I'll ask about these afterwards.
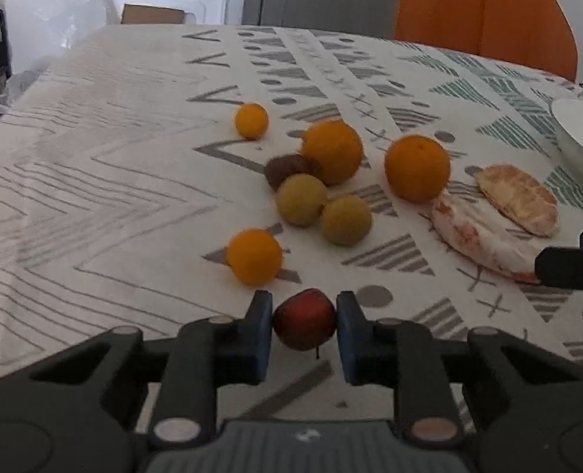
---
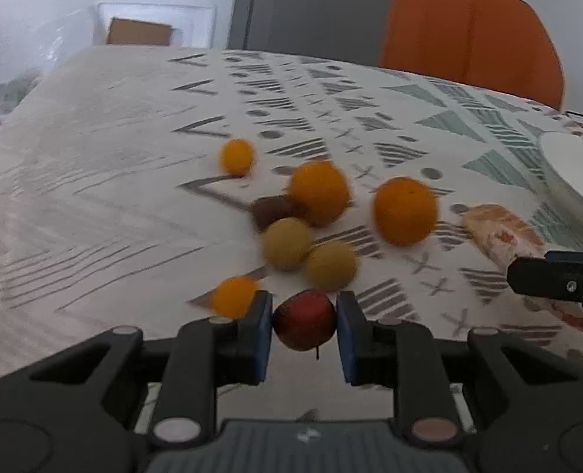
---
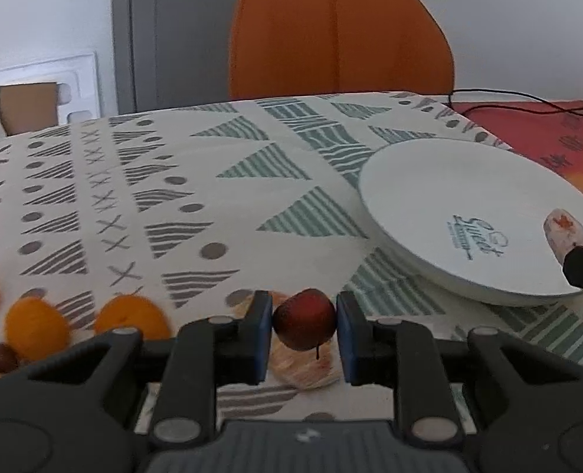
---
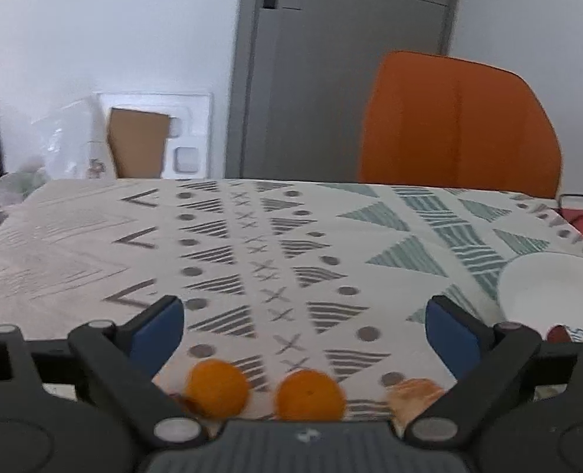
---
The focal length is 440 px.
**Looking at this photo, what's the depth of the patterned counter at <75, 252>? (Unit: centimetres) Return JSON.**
{"result_cm": 37.3}

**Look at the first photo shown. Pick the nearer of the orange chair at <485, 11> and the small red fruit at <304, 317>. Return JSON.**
{"result": "small red fruit"}

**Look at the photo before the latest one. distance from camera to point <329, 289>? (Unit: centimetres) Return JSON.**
{"result_cm": 27.5}

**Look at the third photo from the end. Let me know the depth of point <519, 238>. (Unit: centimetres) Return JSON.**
{"result_cm": 26.9}

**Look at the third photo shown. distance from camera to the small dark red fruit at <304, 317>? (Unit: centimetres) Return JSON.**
{"result_cm": 13.7}

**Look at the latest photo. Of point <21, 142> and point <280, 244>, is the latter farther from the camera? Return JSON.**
{"result": false}

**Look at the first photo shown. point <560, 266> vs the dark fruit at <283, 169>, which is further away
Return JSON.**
{"result": "dark fruit at <283, 169>"}

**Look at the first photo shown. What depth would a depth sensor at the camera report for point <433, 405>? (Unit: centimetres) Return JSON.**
{"result_cm": 6.8}

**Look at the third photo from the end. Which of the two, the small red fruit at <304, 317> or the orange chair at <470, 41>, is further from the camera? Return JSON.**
{"result": "orange chair"}

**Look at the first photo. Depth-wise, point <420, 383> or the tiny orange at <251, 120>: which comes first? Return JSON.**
{"result": "point <420, 383>"}

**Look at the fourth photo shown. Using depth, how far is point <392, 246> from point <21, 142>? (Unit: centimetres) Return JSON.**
{"result_cm": 172.5}

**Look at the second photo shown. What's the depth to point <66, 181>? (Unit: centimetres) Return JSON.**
{"result_cm": 25.0}

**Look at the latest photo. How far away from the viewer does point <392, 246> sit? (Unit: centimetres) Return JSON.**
{"result_cm": 44.2}

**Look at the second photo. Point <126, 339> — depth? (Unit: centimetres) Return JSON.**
{"result_cm": 9.3}

